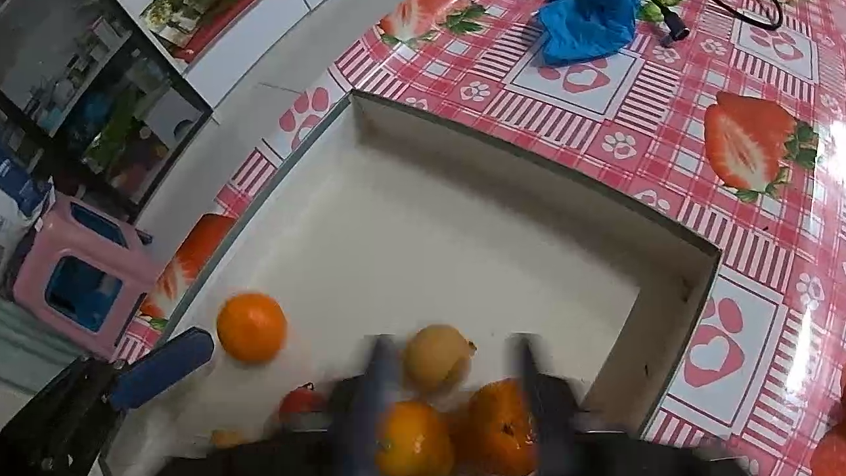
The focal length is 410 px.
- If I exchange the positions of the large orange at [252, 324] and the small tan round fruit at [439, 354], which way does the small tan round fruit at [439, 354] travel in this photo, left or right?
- left
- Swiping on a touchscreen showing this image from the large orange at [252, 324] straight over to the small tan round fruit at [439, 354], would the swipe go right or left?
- right
